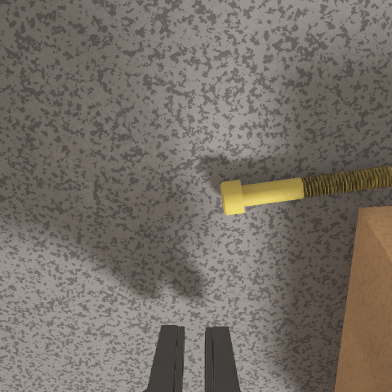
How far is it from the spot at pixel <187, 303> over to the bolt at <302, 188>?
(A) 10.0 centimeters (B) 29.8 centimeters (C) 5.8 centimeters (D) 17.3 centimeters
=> (C) 5.8 centimeters
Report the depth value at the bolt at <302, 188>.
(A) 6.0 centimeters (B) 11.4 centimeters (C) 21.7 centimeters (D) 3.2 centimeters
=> (B) 11.4 centimeters
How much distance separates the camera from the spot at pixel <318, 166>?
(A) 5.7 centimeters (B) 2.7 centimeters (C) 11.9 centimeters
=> (C) 11.9 centimeters
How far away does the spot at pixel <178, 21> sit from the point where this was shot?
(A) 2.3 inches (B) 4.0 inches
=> (B) 4.0 inches
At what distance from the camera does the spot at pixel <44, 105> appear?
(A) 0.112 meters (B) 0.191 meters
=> (A) 0.112 meters
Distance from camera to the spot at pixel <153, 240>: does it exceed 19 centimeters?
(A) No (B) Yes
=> (A) No
